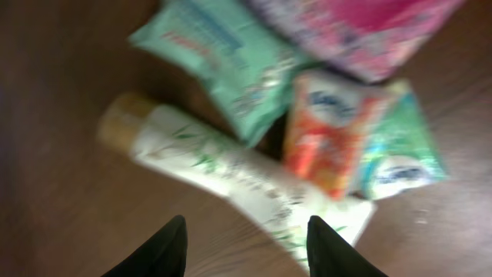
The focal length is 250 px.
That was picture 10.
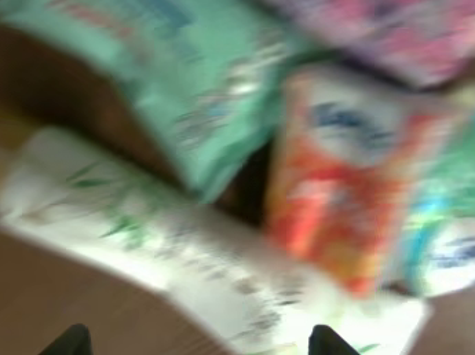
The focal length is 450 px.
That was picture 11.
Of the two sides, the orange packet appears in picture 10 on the right.
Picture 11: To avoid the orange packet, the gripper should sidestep left.
